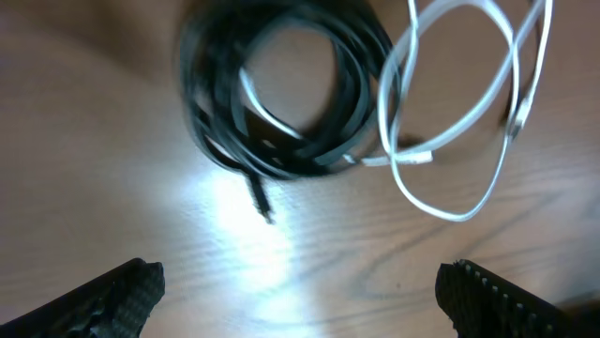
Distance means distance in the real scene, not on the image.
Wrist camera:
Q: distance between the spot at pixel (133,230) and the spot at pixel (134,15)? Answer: 11.3 centimetres.
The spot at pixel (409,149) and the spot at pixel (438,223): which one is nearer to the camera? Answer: The spot at pixel (409,149).
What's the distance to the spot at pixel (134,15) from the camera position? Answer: 13.0 centimetres.
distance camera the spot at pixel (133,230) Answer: 17.4 centimetres.
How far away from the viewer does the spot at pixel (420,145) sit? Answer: 20.0 centimetres.
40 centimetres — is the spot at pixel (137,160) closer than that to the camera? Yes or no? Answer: Yes.
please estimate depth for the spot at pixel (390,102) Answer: 16.9 centimetres.
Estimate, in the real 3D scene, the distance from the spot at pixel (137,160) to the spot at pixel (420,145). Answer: 16.9 centimetres.
